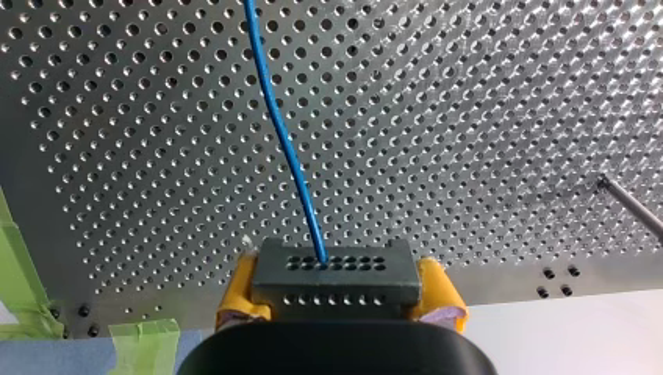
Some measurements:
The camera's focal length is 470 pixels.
Tell me how far into the scene the spot at pixel (379,41) sits, measured from the camera. Measure in inches. Number only. 14.4
Give me the depth of the spot at pixel (2,216). Measure in inches. Number only. 16.3
Of the spot at pixel (46,132) and the spot at pixel (543,294), which lies nearer to the camera? spot at pixel (46,132)
Tell me which of the spot at pixel (468,247) and the spot at pixel (366,82) is more distant from the lens. spot at pixel (468,247)
Tell me how far into the scene the spot at pixel (590,192) sits, measured from the camera. Measure in inches. Number only. 18.7
How far would I have to move to get from the spot at pixel (590,192) to the spot at pixel (543,294) in a straight line? Measure in inches. Number only. 5.5
